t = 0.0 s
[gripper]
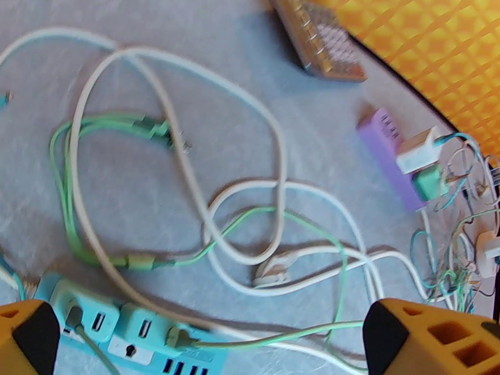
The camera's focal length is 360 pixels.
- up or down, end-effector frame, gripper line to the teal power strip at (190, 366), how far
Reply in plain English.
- That's 18.6 centimeters down, gripper frame.
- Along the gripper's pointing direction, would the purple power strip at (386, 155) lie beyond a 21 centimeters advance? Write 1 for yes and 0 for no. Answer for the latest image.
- 1
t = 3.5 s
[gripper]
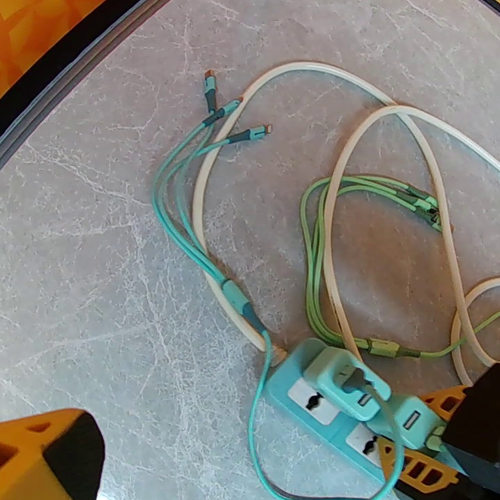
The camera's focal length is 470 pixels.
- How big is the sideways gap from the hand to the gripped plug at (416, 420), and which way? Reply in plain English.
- Close to 7.8 centimeters to the right.
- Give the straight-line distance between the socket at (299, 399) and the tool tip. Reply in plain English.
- Around 19.3 centimeters to the socket at (299, 399).
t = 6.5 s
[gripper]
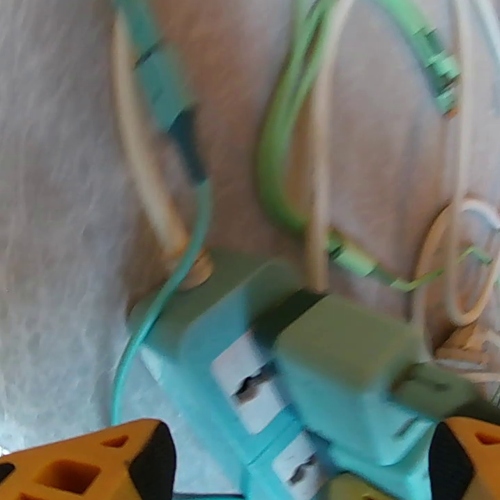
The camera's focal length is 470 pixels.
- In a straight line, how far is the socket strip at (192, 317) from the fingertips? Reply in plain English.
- I estimate 4.1 centimeters.
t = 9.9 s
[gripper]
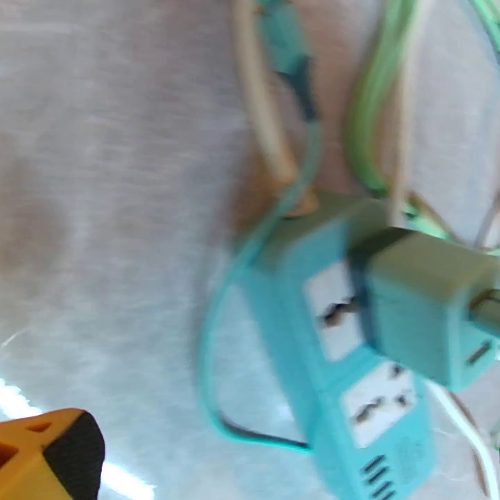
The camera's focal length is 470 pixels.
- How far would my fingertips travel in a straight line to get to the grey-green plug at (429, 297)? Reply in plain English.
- I'd put it at 5.9 centimeters.
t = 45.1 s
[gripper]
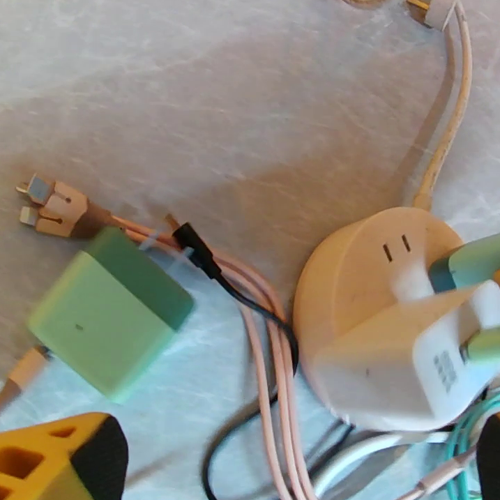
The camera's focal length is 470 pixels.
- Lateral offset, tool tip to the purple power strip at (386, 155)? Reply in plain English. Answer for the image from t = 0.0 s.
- My estimate is 27.3 centimeters to the right.
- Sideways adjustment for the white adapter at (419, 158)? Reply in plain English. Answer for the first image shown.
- That's 30.7 centimeters to the right.
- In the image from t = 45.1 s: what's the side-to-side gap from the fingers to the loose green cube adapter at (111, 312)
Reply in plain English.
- For the loose green cube adapter at (111, 312): 4.9 centimeters to the left.
